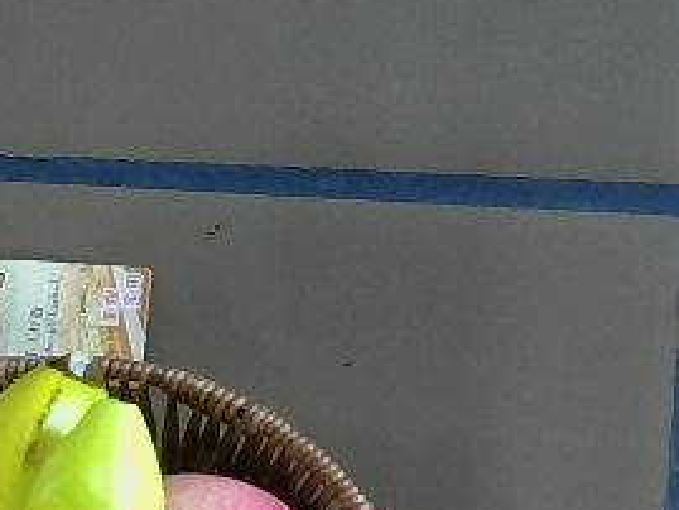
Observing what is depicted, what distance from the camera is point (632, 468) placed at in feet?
1.204

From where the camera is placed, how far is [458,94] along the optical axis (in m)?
0.392

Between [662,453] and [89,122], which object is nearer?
[662,453]

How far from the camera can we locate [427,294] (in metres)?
0.385

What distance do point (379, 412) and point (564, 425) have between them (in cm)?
5.9

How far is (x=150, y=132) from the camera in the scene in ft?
1.338

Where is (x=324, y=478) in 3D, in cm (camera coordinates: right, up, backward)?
(-0.4, -6.5, -33.8)

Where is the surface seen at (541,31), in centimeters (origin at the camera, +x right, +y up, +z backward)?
(6.6, 7.3, -39.1)

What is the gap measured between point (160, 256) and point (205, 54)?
72mm

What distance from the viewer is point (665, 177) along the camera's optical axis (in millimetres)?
378

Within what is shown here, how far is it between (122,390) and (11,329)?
2.41 inches

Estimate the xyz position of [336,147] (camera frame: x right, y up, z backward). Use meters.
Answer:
(-0.001, 0.036, -0.397)

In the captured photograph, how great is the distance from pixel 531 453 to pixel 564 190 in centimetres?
8.6

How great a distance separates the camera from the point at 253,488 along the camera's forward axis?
0.331 meters

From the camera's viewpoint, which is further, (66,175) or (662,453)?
(66,175)

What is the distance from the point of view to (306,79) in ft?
1.318

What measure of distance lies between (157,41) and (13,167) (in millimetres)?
68

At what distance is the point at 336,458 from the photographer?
382mm

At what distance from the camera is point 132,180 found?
1.335 ft

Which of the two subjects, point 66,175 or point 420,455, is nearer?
point 420,455

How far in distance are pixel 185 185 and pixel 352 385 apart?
0.090 metres
